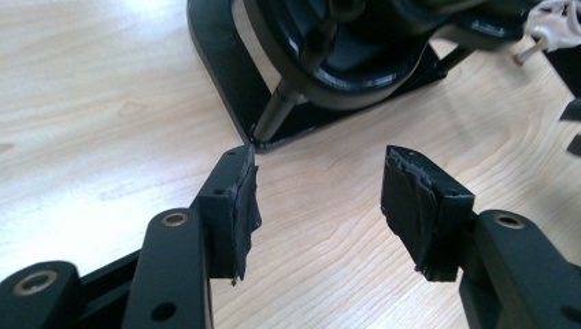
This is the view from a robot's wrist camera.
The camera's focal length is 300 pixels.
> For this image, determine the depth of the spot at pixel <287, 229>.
About 23.3 centimetres.
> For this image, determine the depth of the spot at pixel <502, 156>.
About 35.7 centimetres.
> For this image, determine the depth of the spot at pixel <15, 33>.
About 21.2 centimetres.
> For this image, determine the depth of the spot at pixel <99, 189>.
About 19.7 centimetres.
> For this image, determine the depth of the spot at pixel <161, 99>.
About 23.3 centimetres.
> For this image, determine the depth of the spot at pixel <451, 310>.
About 26.0 centimetres.
